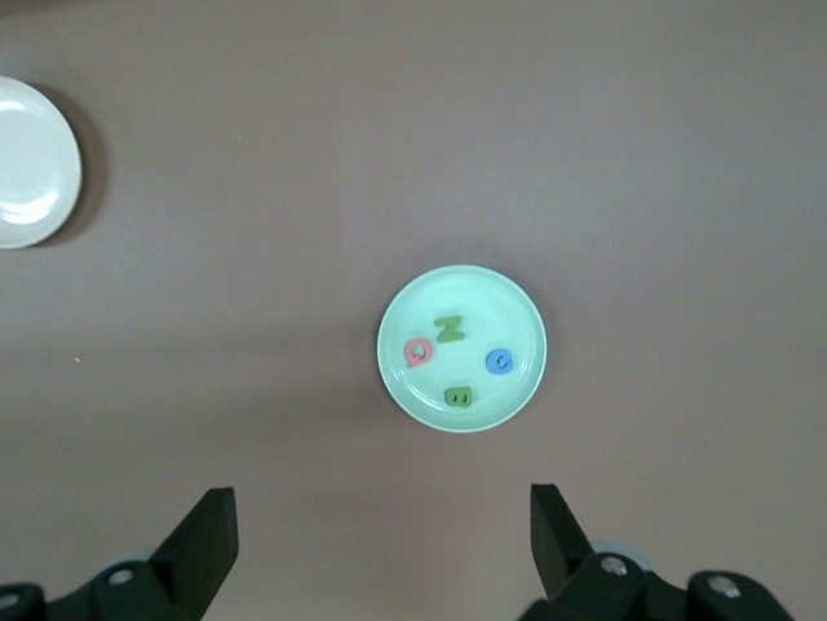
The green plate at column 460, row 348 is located 45.0 centimetres from the end effector's fingertips.
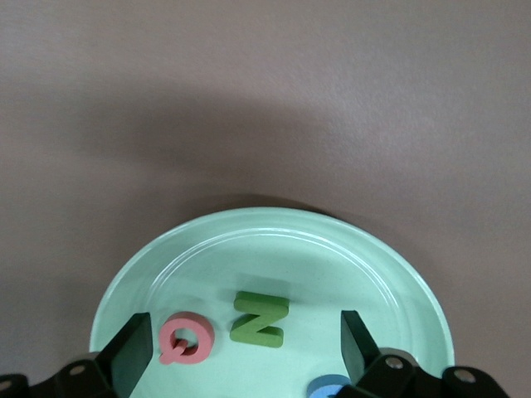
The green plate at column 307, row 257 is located 4.6 centimetres from the end effector's fingertips.
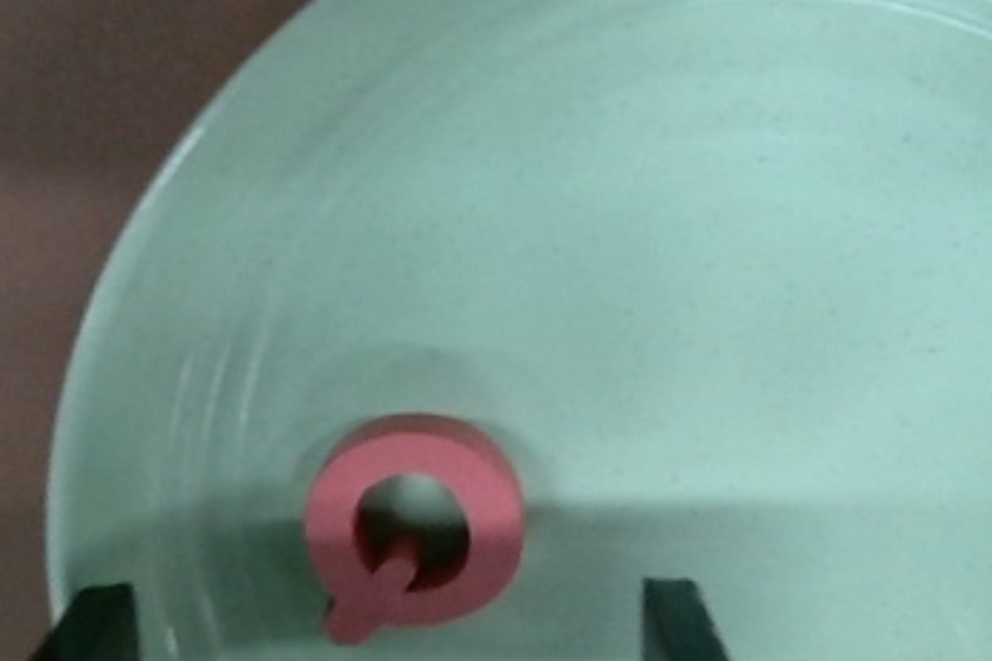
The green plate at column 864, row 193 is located 9.3 centimetres from the end effector's fingertips.
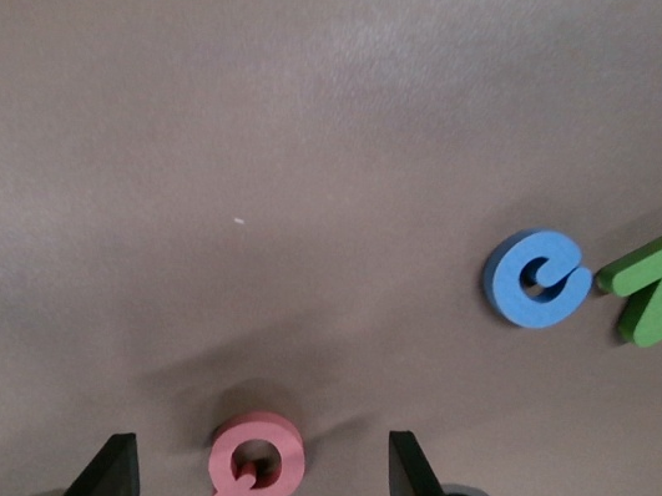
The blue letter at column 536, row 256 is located 10.9 centimetres from the end effector's fingertips.
